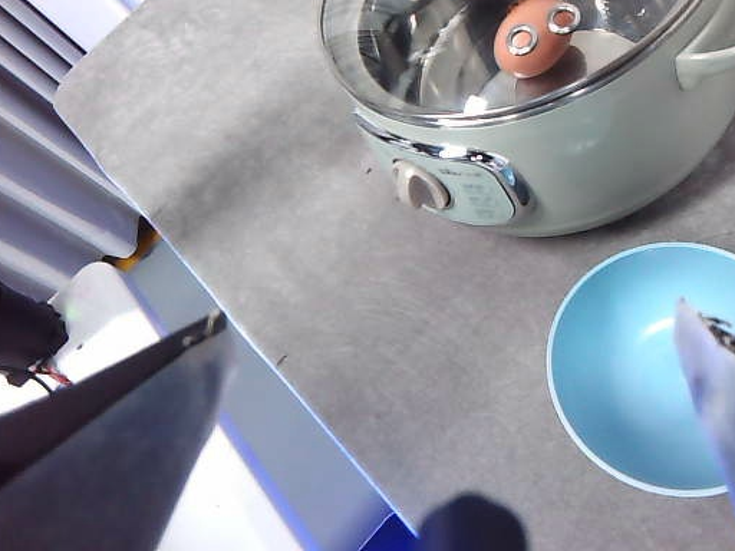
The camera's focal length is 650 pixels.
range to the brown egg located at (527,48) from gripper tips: 22.8 cm.
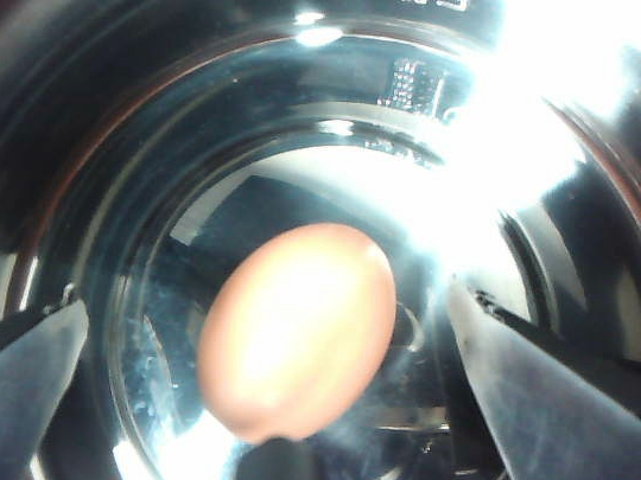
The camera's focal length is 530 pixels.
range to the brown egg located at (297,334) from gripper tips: 2.0 cm.
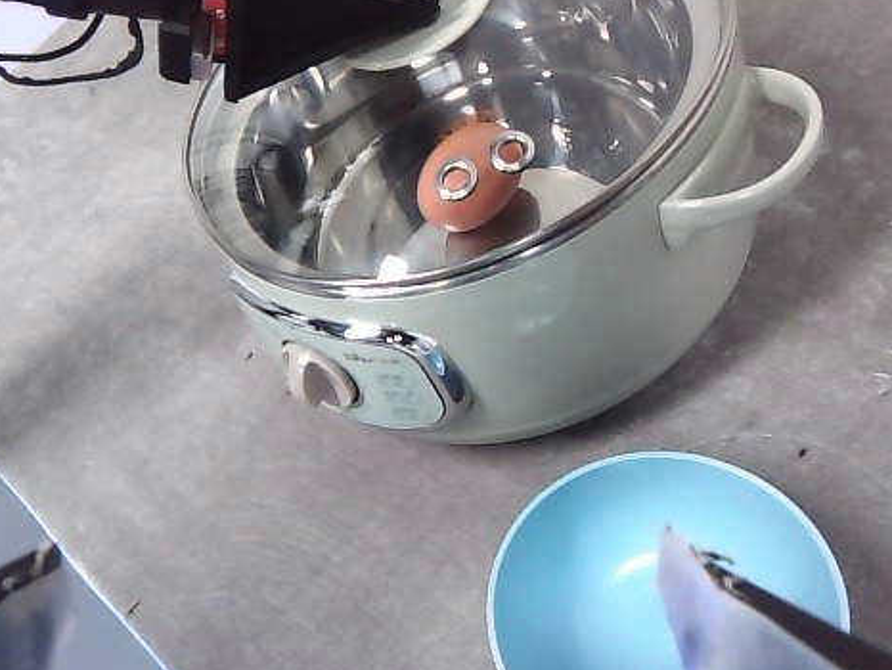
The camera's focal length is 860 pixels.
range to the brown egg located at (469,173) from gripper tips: 21.3 cm.
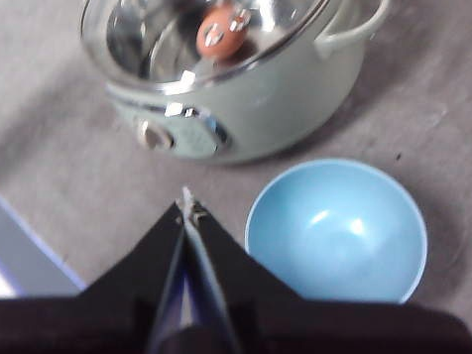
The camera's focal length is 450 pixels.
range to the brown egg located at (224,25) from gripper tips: 22.0 cm.
